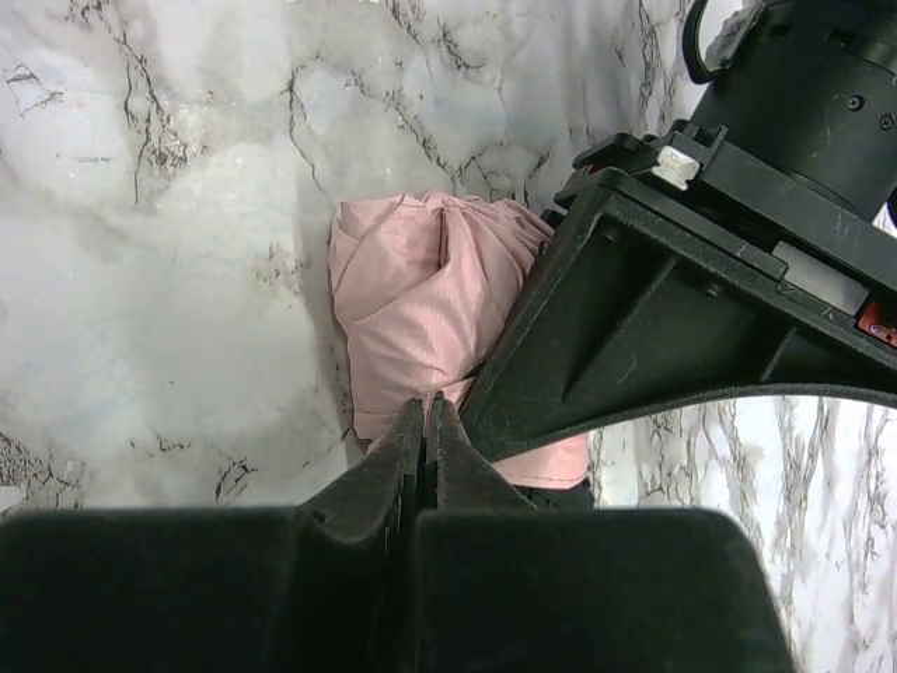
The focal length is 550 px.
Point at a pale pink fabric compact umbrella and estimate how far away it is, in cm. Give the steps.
Position in the image: (428, 272)
Opposite edges: (433, 192), (459, 401)
Size in pixels = √((459 - 433)² + (401 - 192)²) = 211 px
Physical size ≈ 5.6 cm
Distance = focal length × physical size / size in pixels = 550 × 5.6 / 211 = 14.6 cm
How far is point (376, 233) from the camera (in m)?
0.139
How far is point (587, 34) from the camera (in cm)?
21.5
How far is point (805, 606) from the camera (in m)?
0.381
